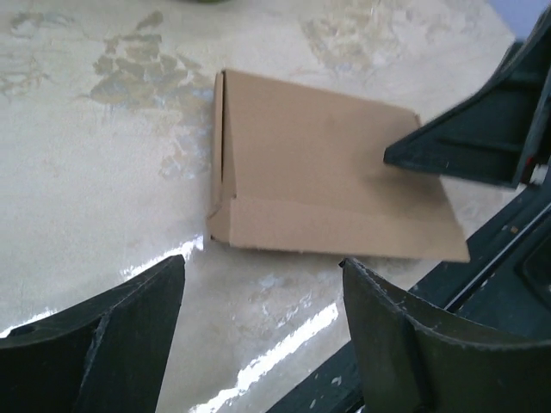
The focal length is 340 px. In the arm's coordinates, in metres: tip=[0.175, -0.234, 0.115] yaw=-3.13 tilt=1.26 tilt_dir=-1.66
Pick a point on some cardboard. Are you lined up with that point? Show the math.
Cardboard: at (303, 182)
Spot straight below the gripper: (222, 298)
Error right in the picture ≈ 0.042 m
Error up in the picture ≈ 0.073 m
Picture right, in the arm's axes = (cos(yaw), sin(yaw)) = (cos(-3.13), sin(-3.13)) = (-1.000, -0.012)
Picture up, in the arm's axes = (-sin(yaw), cos(yaw)) = (0.012, -1.000)
Move = error right × picture right + error up × picture up = 0.042 × (-1.000, -0.012) + 0.073 × (0.012, -1.000) = (-0.041, -0.074) m
New position = tip + move = (0.175, -0.234) + (-0.041, -0.074) = (0.134, -0.308) m
Distance to move = √((-0.041)² + (-0.074)²) = 0.085 m
Lined up (within 0.02 m)? 0.085 ≥ 0.02, so no
